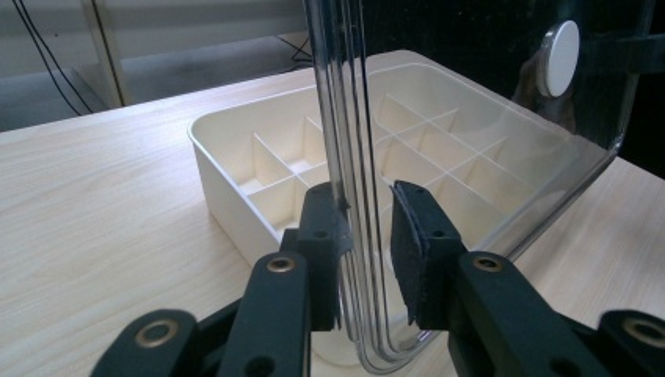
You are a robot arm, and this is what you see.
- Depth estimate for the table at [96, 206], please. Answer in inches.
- 10.7 inches
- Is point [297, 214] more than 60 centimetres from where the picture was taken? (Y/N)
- N
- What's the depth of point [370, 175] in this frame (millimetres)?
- 89 millimetres
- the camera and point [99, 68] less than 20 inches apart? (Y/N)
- N
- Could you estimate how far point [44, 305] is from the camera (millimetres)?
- 211 millimetres
